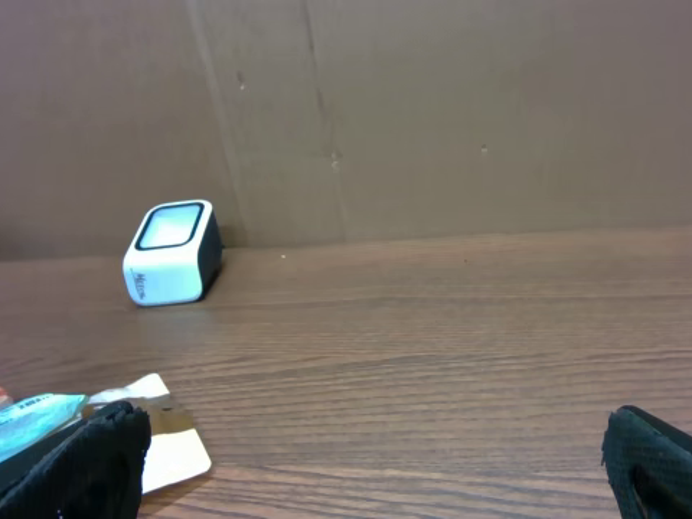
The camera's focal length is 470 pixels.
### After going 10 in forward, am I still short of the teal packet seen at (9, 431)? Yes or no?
No.

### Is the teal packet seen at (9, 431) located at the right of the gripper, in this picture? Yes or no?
No.

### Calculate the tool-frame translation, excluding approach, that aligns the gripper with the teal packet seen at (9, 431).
10.0 in to the left / 6.5 in down.

